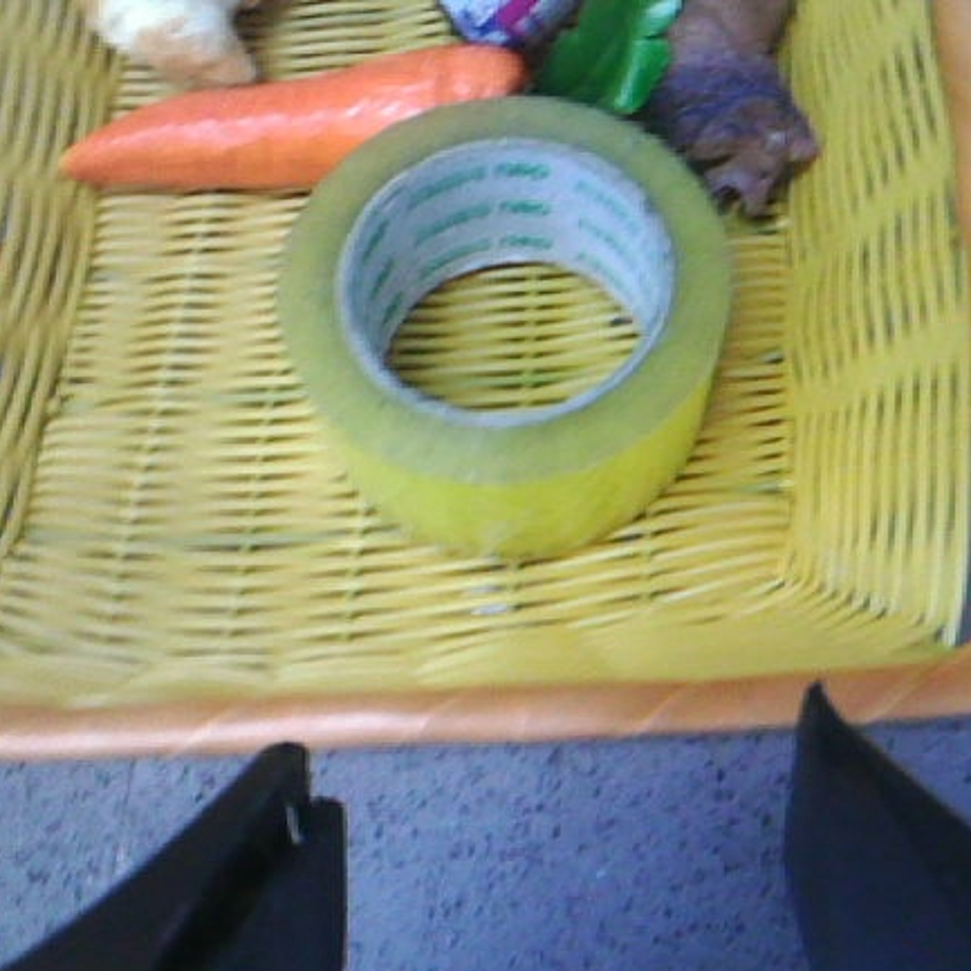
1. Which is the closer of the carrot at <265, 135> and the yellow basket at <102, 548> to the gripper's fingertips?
yellow basket
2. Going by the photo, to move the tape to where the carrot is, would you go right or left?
left
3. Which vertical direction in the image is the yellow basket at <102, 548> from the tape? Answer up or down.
down
